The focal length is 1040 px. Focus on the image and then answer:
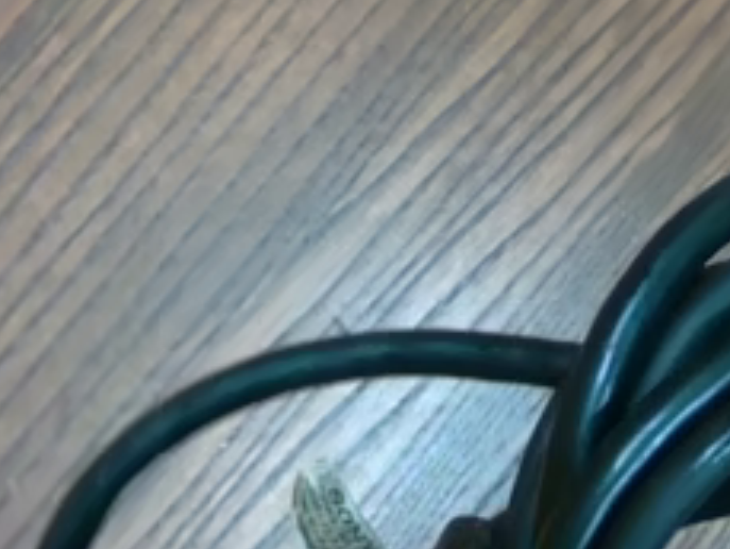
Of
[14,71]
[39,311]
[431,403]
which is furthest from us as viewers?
[14,71]

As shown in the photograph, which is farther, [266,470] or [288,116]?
[288,116]

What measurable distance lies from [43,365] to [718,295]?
20.7 cm

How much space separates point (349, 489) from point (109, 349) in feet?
0.219

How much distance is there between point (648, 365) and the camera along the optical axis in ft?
0.275

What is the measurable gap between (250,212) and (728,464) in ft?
0.668

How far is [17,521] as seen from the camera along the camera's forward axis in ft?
0.826

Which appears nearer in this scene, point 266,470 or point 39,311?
point 266,470

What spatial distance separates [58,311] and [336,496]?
0.081 metres

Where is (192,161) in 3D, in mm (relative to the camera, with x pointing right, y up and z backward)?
(-42, 29, -275)

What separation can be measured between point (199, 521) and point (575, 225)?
0.111 metres

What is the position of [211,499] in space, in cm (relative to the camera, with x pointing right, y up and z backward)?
(-3.3, -5.0, -24.7)

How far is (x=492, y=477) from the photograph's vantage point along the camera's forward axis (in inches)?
9.42

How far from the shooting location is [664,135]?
0.854 feet

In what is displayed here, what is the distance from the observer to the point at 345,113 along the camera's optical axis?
0.900ft

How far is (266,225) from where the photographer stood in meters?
0.267

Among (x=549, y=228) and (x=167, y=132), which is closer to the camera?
(x=549, y=228)

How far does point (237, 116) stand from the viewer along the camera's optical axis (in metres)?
0.278

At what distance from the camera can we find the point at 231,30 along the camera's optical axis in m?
0.287

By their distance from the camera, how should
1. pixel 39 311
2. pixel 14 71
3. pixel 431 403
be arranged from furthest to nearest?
pixel 14 71
pixel 39 311
pixel 431 403

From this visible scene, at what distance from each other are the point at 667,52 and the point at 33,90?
16.7 centimetres

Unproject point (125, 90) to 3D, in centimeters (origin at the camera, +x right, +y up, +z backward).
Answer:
(-6.0, 4.8, -28.4)

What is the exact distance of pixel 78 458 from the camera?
0.836 feet
